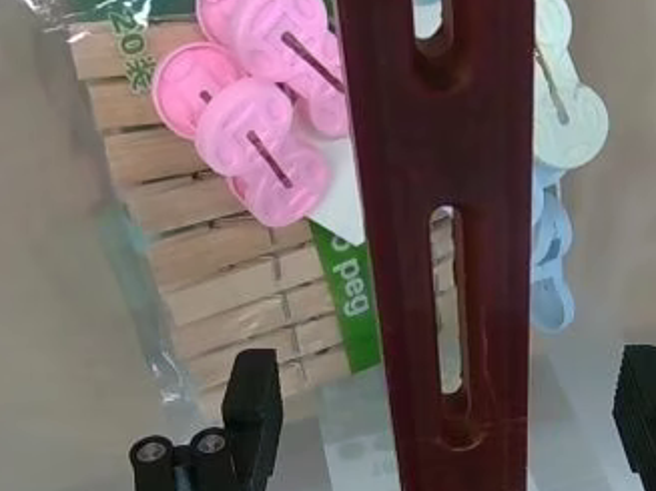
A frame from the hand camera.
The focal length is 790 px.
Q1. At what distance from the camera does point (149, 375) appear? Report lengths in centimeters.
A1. Approx. 30.4 centimeters.

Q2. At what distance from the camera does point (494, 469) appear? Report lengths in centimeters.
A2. Approx. 12.4 centimeters.

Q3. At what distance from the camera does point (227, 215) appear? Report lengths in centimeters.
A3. Approx. 22.8 centimeters.

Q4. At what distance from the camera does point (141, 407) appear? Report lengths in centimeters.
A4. Approx. 31.2 centimeters.

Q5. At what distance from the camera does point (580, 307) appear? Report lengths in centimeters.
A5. Approx. 29.7 centimeters.

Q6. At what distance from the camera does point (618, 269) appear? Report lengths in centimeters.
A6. Approx. 29.0 centimeters.

